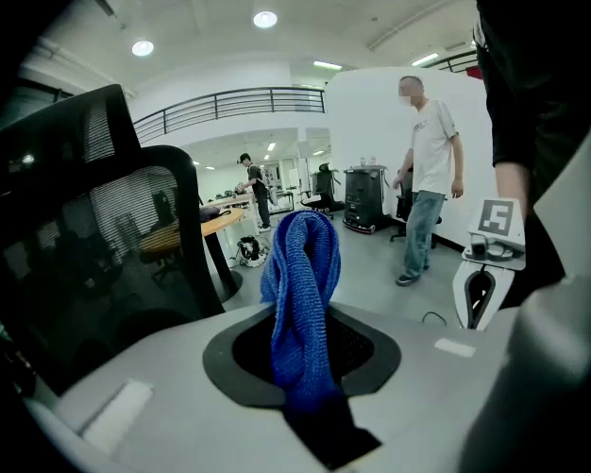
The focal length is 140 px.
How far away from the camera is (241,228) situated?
3.312 metres

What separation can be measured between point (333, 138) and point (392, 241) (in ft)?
9.859

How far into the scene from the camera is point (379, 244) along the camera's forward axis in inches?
68.91

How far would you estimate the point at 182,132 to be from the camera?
2515mm

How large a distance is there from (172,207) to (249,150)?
198.44 inches

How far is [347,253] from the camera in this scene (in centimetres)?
172.9

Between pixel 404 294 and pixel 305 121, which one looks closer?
pixel 404 294

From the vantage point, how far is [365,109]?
6.442 ft

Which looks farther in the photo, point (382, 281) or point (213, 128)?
point (213, 128)

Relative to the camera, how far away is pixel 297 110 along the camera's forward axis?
304.0 centimetres

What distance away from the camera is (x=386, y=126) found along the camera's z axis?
1.714 meters

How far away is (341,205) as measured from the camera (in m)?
3.339

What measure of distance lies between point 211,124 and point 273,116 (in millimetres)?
1584

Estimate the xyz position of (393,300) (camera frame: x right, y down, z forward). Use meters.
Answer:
(0.801, 0.536, 0.978)

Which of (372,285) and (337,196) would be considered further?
(337,196)

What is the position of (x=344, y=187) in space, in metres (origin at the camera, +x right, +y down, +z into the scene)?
(1.200, -1.215, 3.291)

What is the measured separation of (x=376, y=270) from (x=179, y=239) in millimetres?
1586

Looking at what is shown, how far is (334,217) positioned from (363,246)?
1.341m

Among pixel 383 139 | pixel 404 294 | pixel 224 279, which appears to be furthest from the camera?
pixel 383 139

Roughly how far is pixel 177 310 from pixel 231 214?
111.8 centimetres

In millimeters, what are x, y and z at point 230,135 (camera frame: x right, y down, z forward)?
(-1647, -2543, 2954)

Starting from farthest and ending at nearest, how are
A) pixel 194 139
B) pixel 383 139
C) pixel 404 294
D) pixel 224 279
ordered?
1. pixel 194 139
2. pixel 383 139
3. pixel 224 279
4. pixel 404 294

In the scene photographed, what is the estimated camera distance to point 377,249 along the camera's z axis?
1675 mm
